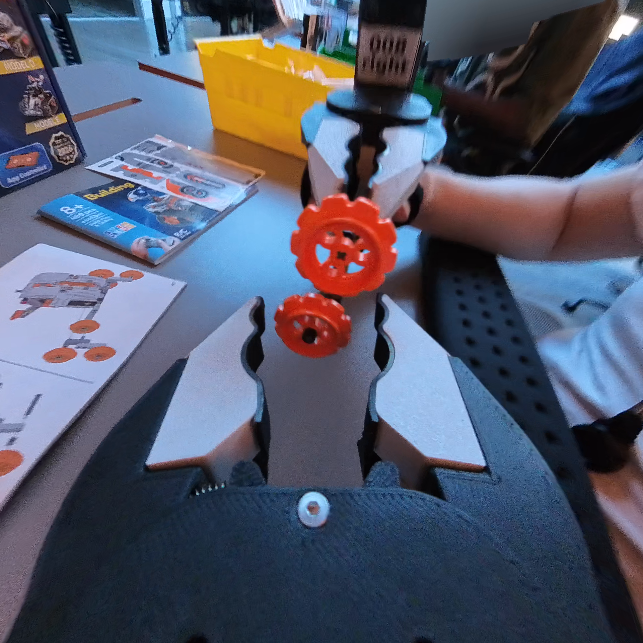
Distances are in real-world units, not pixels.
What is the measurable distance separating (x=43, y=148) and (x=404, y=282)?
1.287 feet

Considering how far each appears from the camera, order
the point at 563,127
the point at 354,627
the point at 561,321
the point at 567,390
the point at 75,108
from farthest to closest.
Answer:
the point at 561,321
the point at 563,127
the point at 75,108
the point at 567,390
the point at 354,627

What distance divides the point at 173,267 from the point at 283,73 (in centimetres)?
32.4

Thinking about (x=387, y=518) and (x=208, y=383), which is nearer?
(x=387, y=518)

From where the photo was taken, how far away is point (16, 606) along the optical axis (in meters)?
0.108

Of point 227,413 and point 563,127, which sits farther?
point 563,127

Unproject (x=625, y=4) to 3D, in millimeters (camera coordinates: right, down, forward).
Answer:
(713, -745, 633)

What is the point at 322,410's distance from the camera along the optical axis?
0.615ft

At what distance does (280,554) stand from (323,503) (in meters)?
0.011

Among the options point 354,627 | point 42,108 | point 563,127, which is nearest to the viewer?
point 354,627

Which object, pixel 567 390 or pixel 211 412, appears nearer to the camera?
pixel 211 412

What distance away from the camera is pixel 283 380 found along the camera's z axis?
0.640ft

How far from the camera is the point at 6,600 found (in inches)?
4.28

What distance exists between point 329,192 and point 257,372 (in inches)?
5.09

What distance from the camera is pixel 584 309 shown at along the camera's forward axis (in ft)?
5.381

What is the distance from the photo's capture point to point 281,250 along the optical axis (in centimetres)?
28.9

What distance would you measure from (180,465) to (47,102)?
0.391 metres

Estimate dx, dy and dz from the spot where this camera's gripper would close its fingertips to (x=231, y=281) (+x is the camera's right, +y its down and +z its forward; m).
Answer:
(-0.081, -0.022, 0.093)

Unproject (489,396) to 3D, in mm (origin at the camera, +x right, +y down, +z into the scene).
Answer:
(48, 21, 78)

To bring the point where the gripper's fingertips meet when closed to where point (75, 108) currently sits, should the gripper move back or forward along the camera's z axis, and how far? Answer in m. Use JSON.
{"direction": "forward", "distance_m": 0.242}

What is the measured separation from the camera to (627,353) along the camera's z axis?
207 millimetres

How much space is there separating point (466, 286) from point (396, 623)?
0.943 ft

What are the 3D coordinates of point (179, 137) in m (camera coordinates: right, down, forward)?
(-0.213, -0.277, 0.406)

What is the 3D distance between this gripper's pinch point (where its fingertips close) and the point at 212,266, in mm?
147

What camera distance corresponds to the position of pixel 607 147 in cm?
84.9

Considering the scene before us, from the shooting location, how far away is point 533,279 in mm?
1743

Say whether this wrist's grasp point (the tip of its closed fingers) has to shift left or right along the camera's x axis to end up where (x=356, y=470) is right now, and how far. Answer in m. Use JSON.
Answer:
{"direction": "right", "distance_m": 0.023}
